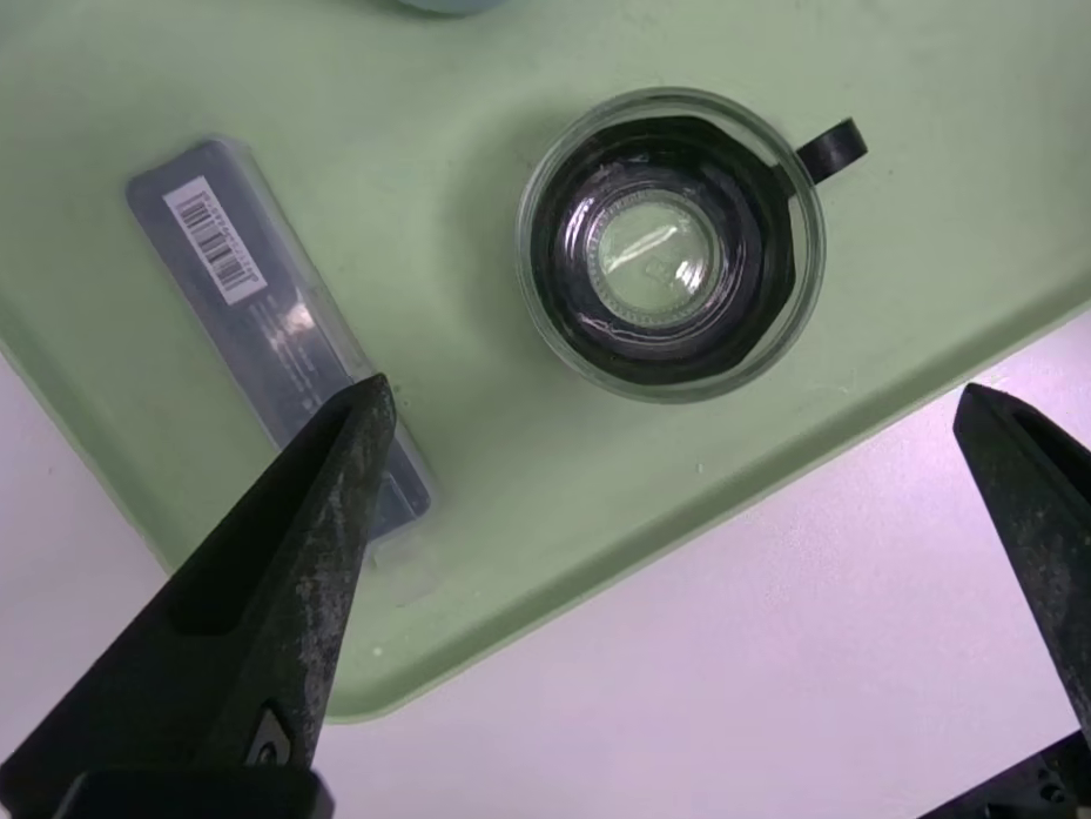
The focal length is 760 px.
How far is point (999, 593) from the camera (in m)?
0.26
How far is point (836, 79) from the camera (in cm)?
22.7
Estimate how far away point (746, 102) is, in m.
0.23
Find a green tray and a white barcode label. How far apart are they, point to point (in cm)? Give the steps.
Green tray: pixel (1088, 131), depth: about 23.4 cm
White barcode label: pixel (195, 207), depth: about 21.0 cm
Offset across the image: about 26.7 cm
Depth offset = 23.4 - 21.0 = 2.4 cm
Distance = sqrt(offset across the image^2 + depth offset^2) = sqrt(26.7^2 + 2.4^2) = 26.8 cm
